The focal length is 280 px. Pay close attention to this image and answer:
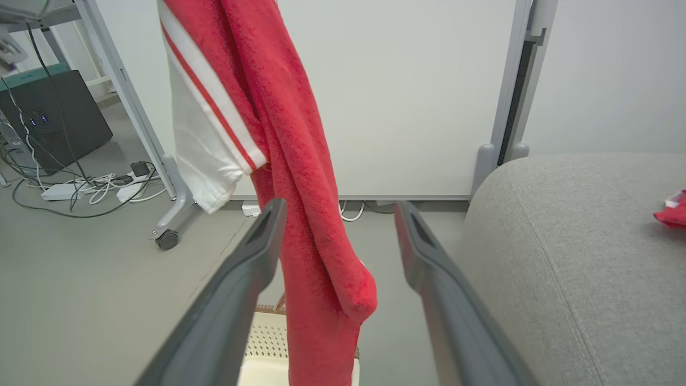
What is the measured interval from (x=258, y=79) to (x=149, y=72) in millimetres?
785

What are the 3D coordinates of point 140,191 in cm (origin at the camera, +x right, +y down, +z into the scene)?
(-87.2, -0.9, 116.2)

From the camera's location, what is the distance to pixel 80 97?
154.6 centimetres

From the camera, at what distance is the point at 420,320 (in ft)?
1.91

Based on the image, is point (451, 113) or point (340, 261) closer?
point (340, 261)

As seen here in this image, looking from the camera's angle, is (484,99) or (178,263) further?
(178,263)

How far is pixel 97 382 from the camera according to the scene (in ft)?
1.75

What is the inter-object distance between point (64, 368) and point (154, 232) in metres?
0.38

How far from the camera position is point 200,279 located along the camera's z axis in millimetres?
738

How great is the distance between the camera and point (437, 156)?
29.04 inches

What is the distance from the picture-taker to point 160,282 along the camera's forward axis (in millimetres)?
742

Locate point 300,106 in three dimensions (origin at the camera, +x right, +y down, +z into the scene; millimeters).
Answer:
(-25, -50, 159)

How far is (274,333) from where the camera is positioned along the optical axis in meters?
0.49

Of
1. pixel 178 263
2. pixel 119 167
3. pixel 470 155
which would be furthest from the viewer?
pixel 119 167

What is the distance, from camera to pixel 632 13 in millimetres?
492

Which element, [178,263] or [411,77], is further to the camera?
[178,263]

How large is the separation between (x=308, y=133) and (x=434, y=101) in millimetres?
583

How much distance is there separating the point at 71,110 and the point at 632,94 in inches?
94.29

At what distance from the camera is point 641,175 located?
0.34 m

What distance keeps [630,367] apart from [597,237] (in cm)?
13.0

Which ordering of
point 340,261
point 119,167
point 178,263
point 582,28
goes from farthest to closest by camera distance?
point 119,167, point 178,263, point 582,28, point 340,261

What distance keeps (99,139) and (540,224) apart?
2.27m

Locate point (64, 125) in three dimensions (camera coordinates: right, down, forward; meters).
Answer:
(-1.501, -0.362, 1.403)
